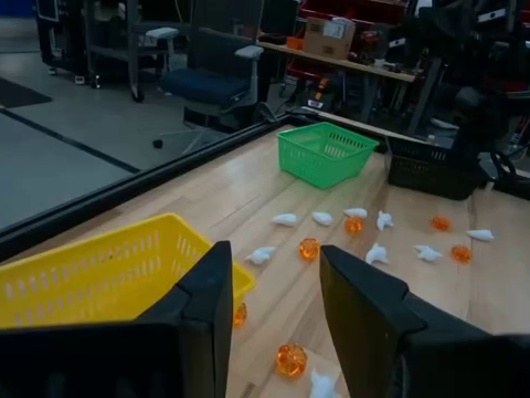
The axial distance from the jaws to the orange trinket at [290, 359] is 0.112 m.
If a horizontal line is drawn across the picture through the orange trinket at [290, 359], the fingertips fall above it.
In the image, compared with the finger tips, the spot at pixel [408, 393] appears lower.
